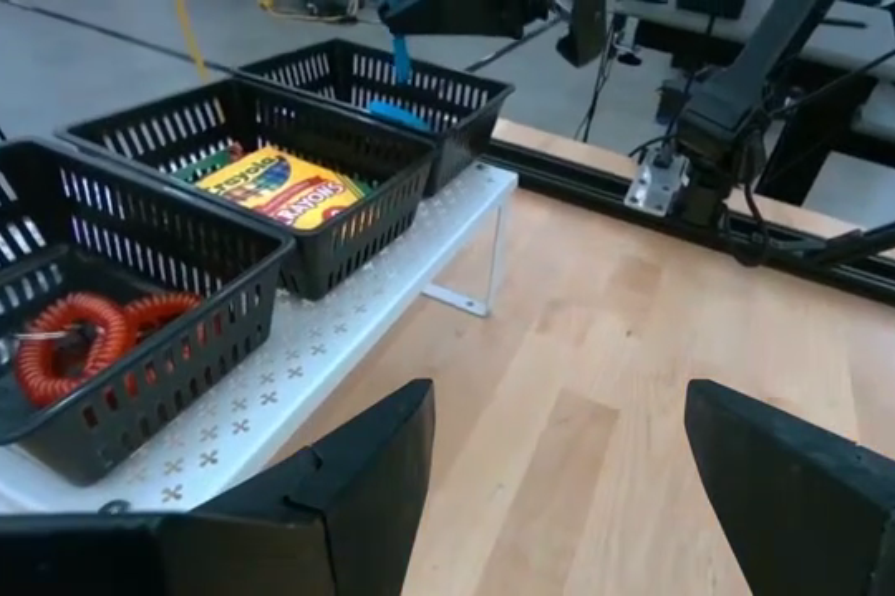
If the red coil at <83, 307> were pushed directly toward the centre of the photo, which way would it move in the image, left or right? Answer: right
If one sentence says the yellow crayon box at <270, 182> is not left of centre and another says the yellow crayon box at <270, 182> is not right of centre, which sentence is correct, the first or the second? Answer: the second
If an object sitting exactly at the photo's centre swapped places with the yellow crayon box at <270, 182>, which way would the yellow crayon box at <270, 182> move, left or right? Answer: right
